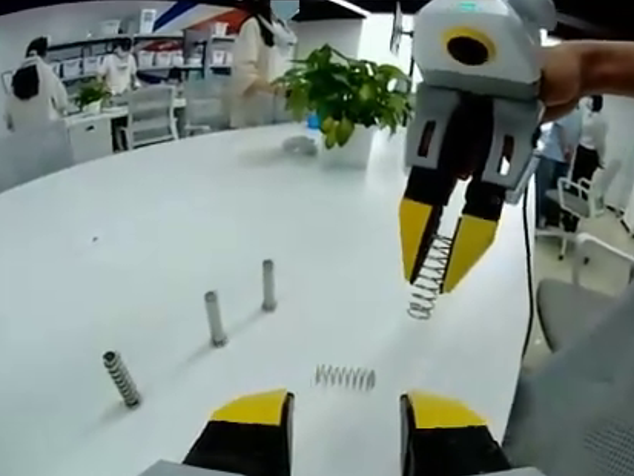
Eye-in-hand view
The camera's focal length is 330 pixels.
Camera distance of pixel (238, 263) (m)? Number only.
0.42
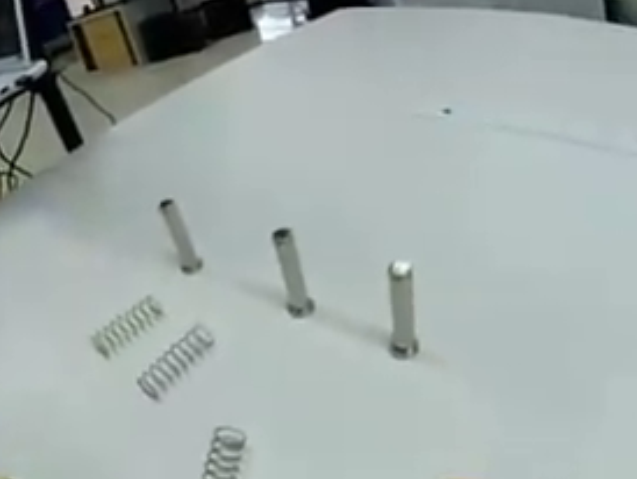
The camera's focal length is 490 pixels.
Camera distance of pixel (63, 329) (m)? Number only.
0.33
